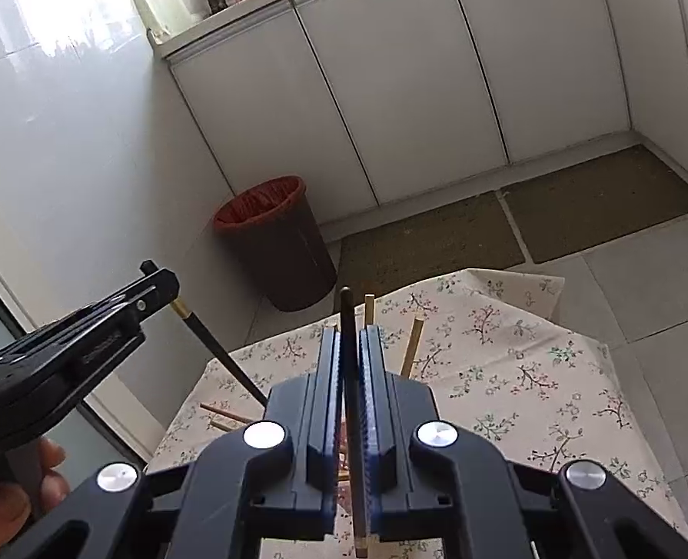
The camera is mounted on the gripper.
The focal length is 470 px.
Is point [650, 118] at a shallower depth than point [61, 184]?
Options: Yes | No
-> No
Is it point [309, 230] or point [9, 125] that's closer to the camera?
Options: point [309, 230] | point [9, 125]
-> point [9, 125]
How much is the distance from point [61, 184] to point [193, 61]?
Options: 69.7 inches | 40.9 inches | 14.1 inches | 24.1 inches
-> 24.1 inches
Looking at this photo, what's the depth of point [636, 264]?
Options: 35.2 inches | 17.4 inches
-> 35.2 inches
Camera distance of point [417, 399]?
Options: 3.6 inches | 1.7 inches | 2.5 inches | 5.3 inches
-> 3.6 inches
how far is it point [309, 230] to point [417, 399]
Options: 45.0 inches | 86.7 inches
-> 45.0 inches
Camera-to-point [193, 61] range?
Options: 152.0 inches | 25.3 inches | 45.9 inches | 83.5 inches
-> 45.9 inches
